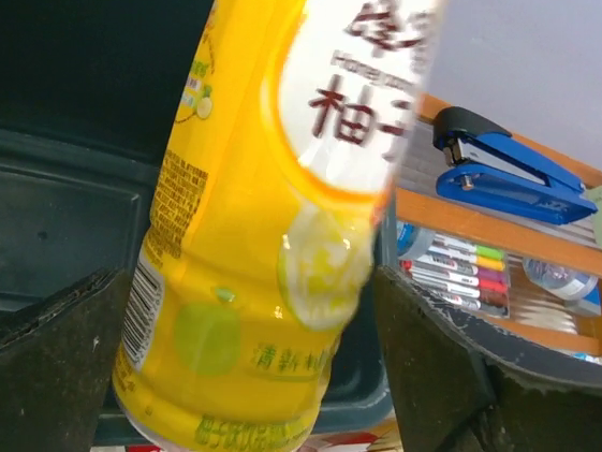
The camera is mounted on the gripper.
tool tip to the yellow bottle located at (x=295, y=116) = 5.6 centimeters
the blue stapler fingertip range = 24.4 centimeters
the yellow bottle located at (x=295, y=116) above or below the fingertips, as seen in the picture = above
